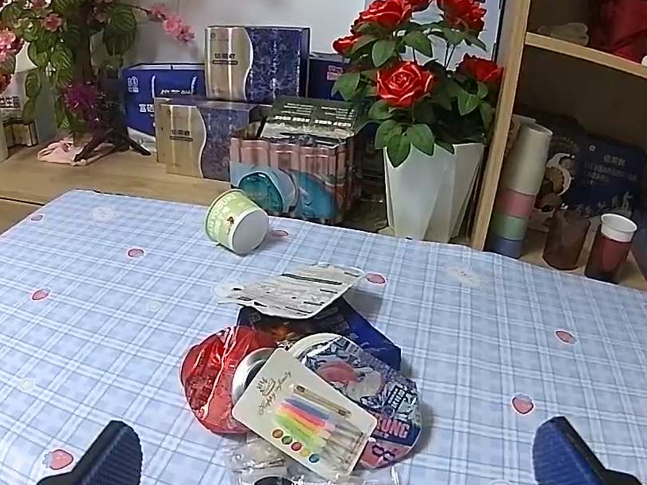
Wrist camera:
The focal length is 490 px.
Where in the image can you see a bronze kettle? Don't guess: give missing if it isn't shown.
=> missing
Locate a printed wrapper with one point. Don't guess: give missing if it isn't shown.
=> 387,397
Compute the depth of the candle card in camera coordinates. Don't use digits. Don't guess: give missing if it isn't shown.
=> Thirty-nine centimetres
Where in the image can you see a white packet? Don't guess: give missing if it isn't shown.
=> 291,283
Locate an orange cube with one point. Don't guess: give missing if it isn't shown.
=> missing
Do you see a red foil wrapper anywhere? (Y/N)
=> Y
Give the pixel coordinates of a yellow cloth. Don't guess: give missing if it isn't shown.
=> missing
